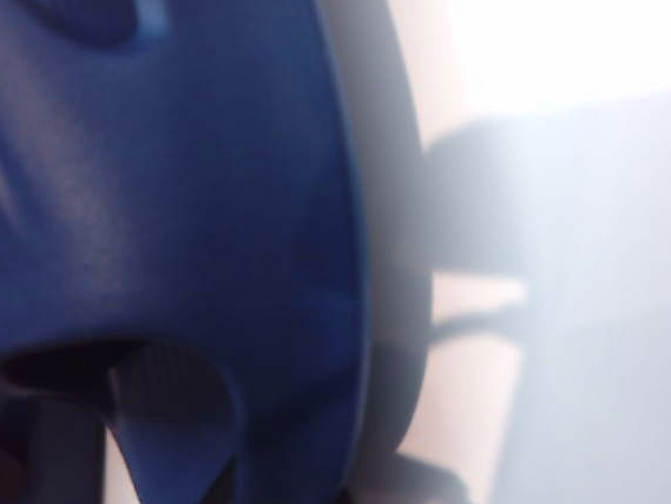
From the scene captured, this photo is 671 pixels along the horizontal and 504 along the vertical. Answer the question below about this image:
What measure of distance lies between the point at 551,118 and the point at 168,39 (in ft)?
0.184

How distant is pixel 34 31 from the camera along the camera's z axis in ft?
0.233

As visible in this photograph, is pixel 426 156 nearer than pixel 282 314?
No

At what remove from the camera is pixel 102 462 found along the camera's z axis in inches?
7.33

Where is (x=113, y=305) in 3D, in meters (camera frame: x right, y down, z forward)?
(-0.030, 0.007, 0.072)

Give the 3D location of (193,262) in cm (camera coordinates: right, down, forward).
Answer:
(-1.8, 0.1, 7.0)

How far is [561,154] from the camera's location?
80 millimetres

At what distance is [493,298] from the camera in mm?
89

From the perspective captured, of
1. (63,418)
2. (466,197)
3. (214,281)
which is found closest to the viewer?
(214,281)

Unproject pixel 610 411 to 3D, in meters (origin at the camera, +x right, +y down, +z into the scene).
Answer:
(0.040, 0.023, 0.078)

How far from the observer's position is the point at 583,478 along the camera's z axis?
0.264 feet

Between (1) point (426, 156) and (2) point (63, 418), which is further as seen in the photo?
(2) point (63, 418)

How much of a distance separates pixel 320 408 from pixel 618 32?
6.8 centimetres

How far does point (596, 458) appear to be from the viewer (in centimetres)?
7.9

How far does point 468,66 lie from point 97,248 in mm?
64

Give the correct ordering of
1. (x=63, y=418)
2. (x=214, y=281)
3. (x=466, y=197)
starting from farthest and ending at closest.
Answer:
1. (x=63, y=418)
2. (x=466, y=197)
3. (x=214, y=281)

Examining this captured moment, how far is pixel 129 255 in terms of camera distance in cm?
7.0

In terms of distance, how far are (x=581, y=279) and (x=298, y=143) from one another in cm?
4.6

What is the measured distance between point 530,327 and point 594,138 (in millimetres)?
30

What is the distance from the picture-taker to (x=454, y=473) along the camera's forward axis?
0.095 m

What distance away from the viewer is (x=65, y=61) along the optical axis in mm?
71

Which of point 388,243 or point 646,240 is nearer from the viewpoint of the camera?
point 646,240

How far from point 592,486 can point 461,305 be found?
1.31 inches
